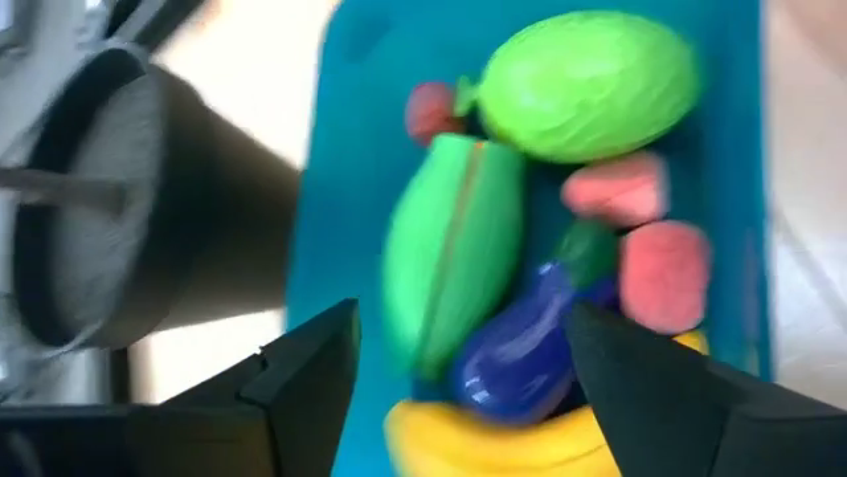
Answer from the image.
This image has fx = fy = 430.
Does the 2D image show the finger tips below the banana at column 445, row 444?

No.

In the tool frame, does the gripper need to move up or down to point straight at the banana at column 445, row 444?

You'd move down.

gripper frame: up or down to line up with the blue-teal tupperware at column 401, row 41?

Move up.

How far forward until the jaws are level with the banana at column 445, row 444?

0.012 meters or so.

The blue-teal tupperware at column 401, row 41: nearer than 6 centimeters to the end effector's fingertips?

No.

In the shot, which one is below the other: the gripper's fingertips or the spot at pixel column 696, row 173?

In the shot, the gripper's fingertips are below the spot at pixel column 696, row 173.

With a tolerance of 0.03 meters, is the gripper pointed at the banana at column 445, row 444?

No.

